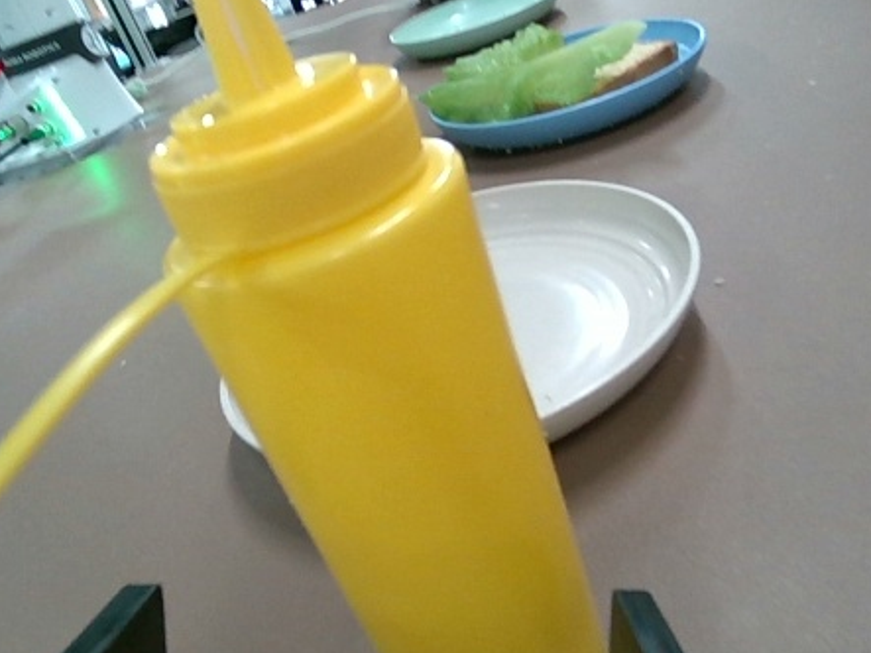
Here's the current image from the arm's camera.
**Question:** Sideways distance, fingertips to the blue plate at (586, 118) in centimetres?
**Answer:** Right 10.0 centimeters.

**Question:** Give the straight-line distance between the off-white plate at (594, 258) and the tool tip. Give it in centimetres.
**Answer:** 20.4 centimeters.

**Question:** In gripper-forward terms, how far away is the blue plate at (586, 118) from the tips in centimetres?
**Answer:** 31.8 centimeters.

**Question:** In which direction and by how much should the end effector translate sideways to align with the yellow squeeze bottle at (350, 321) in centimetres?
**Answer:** Left 0.2 centimeters.

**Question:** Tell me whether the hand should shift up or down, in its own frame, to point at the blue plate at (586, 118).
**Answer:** Up.

